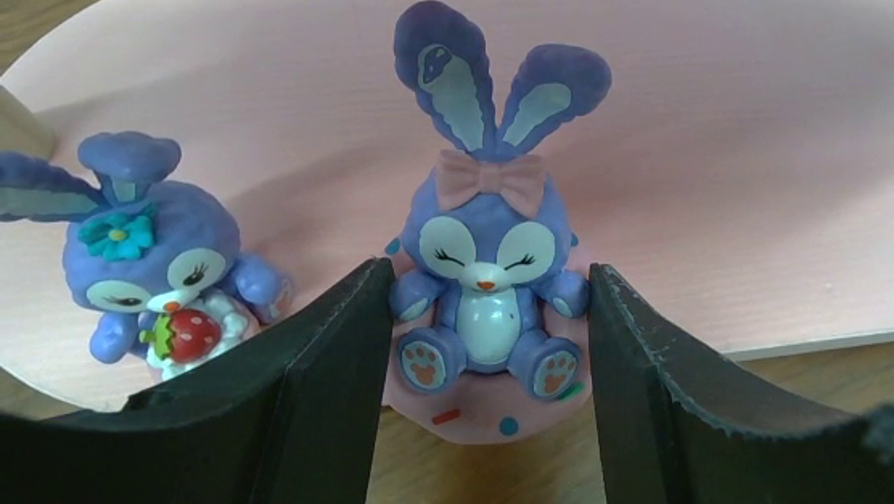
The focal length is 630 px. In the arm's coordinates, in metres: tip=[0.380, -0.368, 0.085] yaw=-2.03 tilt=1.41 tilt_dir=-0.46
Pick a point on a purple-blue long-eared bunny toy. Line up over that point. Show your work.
Purple-blue long-eared bunny toy: at (151, 243)
Where the gripper would land: (490, 284)
Error right in the picture ~ -0.072 m
Error up in the picture ~ 0.001 m
Picture right, in the arm's axes = (cos(yaw), sin(yaw)) = (cos(-2.03), sin(-2.03)) = (-0.443, -0.896)
Picture up, in the arm's axes = (-sin(yaw), cos(yaw)) = (0.896, -0.443)
Move = error right * picture right + error up * picture up = -0.072 * (-0.443, -0.896) + 0.001 * (0.896, -0.443) = (0.033, 0.064) m
Target = tip + move = (0.380, -0.368) + (0.033, 0.064) = (0.413, -0.304) m
Distance to move = sqrt(0.033**2 + 0.064**2) = 0.072 m
Lined up to begin with (within 0.02 m)? 0.072 >= 0.02, so no
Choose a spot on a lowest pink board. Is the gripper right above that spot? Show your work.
Lowest pink board: at (791, 168)
Where the gripper would land: (490, 284)
Error right in the picture ~ 0.102 m
Error up in the picture ~ 0.059 m
Picture right, in the arm's axes = (cos(yaw), sin(yaw)) = (cos(-2.03), sin(-2.03)) = (-0.443, -0.896)
Picture up, in the arm's axes = (-sin(yaw), cos(yaw)) = (0.896, -0.443)
Move = error right * picture right + error up * picture up = 0.102 * (-0.443, -0.896) + 0.059 * (0.896, -0.443) = (0.008, -0.118) m
Target = tip + move = (0.380, -0.368) + (0.008, -0.118) = (0.388, -0.486) m
Distance to move = sqrt(0.008**2 + (-0.118)**2) = 0.118 m
Lined up (within 0.02 m)? 0.118 >= 0.02, so no
